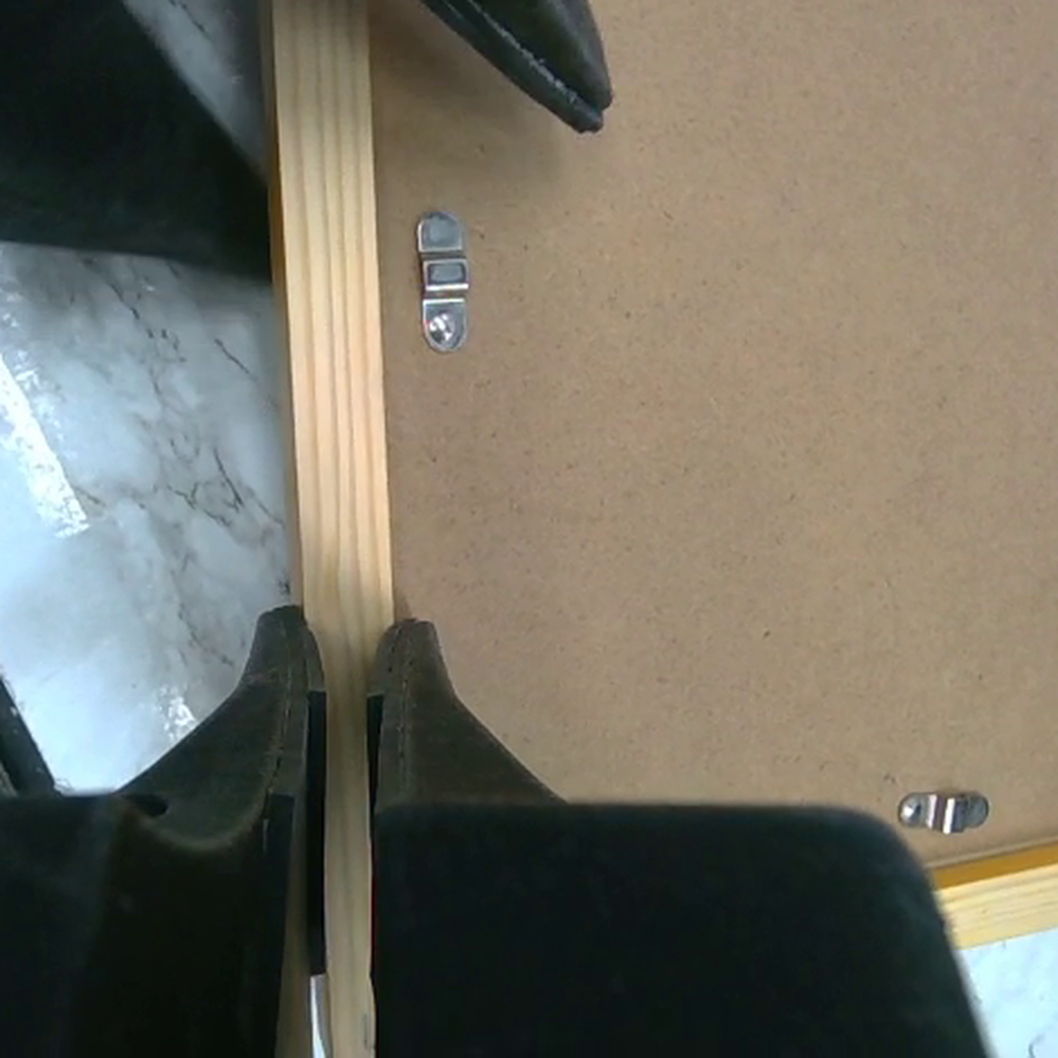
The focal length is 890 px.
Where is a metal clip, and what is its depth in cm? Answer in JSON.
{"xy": [442, 230], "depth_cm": 18.0}
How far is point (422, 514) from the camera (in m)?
0.184
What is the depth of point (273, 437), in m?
0.198
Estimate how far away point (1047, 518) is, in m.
0.217
